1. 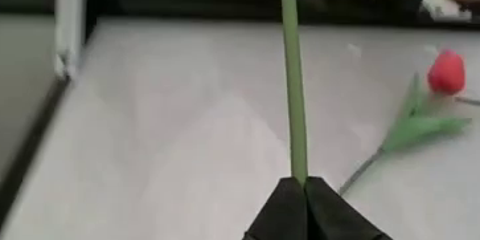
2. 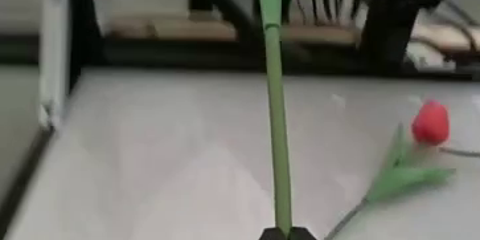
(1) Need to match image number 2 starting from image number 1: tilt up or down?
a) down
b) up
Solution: b) up
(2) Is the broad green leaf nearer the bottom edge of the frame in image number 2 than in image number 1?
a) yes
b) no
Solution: a) yes
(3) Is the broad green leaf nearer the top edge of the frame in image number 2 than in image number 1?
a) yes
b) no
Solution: b) no
